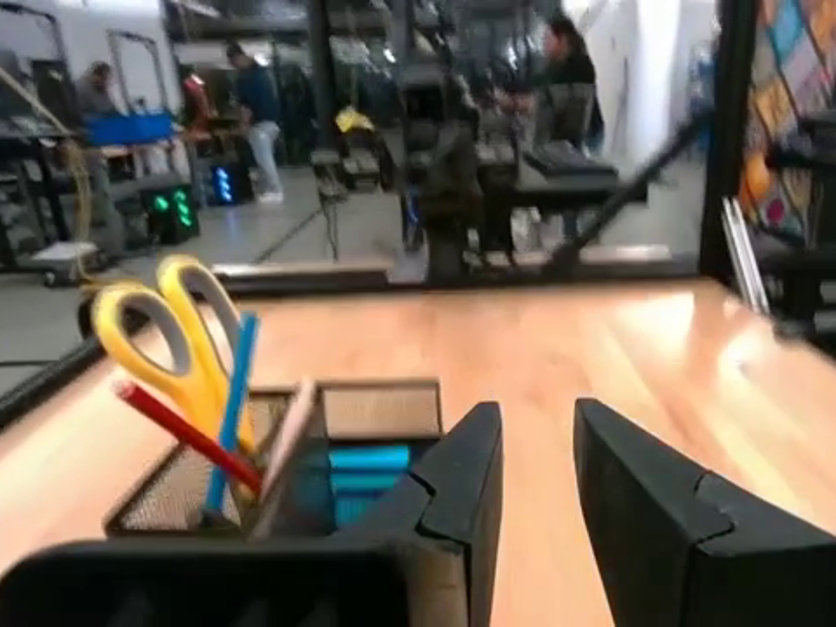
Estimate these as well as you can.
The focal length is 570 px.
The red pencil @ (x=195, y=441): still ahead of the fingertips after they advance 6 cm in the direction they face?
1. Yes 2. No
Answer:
1
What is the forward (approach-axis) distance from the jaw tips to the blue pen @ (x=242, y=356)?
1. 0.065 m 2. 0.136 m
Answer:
2
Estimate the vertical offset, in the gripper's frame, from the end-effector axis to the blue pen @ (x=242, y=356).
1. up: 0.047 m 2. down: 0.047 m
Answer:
2
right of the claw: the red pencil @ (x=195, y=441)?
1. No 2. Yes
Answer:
1
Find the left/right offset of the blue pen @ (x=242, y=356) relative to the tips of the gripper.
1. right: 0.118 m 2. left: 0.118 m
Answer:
2
